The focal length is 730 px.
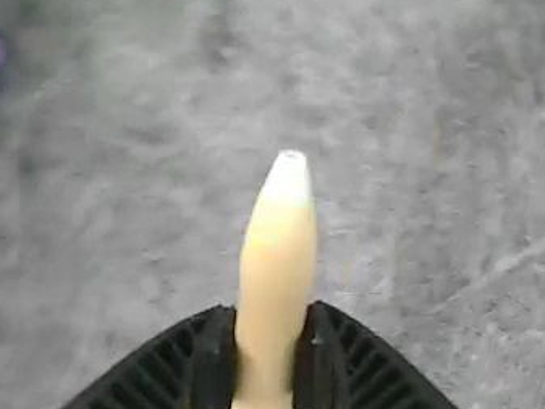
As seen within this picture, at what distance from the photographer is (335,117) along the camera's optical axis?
0.217m

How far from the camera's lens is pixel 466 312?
225 mm

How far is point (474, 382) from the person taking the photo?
0.753ft

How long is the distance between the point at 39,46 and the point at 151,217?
0.198ft

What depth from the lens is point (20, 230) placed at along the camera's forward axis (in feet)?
0.773

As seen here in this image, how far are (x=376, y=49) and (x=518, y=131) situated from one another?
0.160 ft

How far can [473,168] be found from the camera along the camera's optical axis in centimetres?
21.6

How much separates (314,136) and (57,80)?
0.079m

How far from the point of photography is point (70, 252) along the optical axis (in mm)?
235

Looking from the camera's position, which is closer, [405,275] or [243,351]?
[243,351]

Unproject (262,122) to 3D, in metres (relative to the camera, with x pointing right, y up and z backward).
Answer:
(-0.003, 0.025, -0.220)

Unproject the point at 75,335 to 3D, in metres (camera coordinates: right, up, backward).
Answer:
(-0.064, -0.042, -0.241)

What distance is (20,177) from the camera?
232 millimetres

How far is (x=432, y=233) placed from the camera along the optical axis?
0.222m

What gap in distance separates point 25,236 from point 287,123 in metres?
0.091

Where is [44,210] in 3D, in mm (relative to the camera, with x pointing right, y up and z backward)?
(-71, -2, -233)

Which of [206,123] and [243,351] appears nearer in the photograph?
[243,351]

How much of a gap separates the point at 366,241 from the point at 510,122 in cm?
5.6

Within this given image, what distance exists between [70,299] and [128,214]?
3.5cm

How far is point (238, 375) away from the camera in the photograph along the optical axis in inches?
5.00
